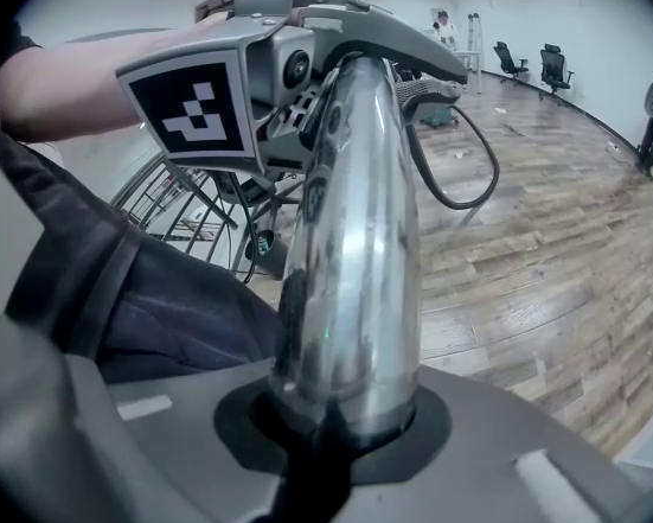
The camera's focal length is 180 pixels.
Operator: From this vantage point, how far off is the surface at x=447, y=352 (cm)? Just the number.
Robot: 59.0
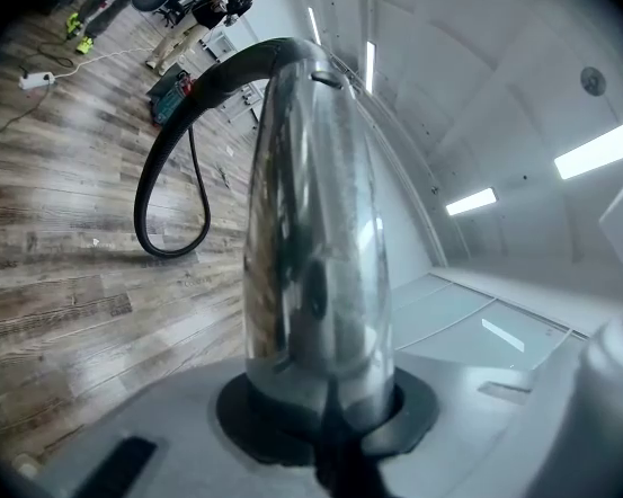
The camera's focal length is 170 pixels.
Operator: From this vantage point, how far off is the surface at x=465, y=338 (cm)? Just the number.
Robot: 126.1
